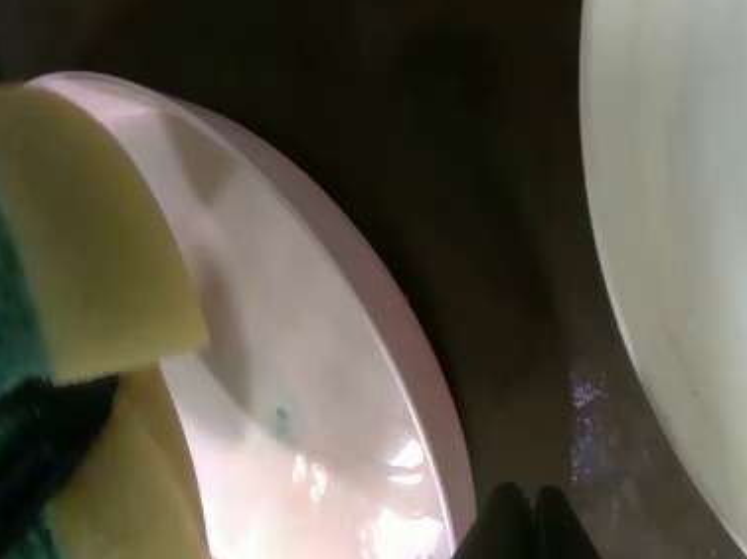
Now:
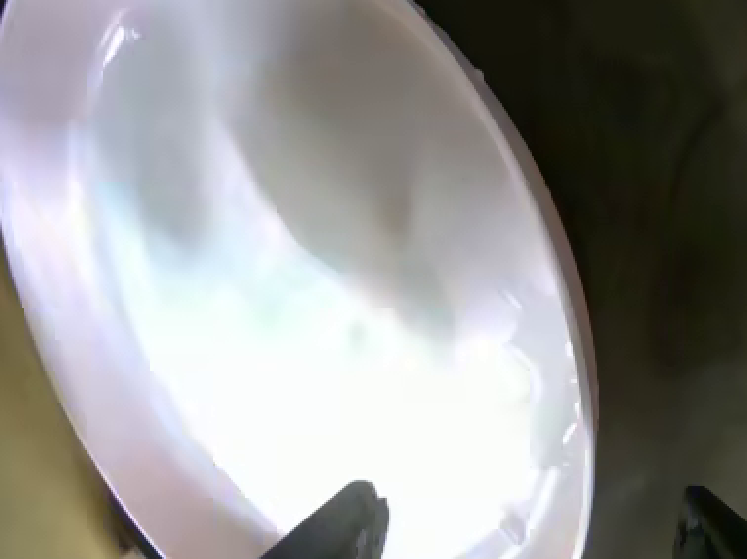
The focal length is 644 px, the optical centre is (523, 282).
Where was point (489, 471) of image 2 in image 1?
[396, 538]
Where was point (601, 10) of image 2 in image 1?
[431, 143]
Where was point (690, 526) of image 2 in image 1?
on the gripper
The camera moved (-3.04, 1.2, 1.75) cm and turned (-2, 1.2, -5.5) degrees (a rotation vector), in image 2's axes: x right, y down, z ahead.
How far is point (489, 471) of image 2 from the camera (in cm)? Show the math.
Same point in image 1: (396, 538)
Lens distortion: small
Corrected for the turn = (396, 538) rotated by (2, -1.2, 5.5) degrees = (361, 500)
Parallax in x = 361 - 489 = -128 px
Pixels from centre = 361 - 523 = -162 px
Depth = (focal length × move right - pixels from centre × move ahead) / parallax = (644 × (-3.04) - (-162) × 1.75) / (-128) = (-1957.76 - (-283.5)) / (-128) = -1674.26 / (-128) = 13.1 cm
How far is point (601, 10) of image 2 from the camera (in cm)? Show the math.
Same point in image 1: (431, 143)
Lens distortion: small
Corrected for the turn = (431, 143) rotated by (2, -1.2, 5.5) degrees = (431, 110)
Parallax in x = 431 - 601 = -170 px
Pixels from centre = 431 - 523 = -92 px
Depth = (focal length × move right - pixels from centre × move ahead) / parallax = (644 × (-3.04) - (-92) × 1.75) / (-170) = (-1957.76 - (-161)) / (-170) = -1796.76 / (-170) = 10.6 cm
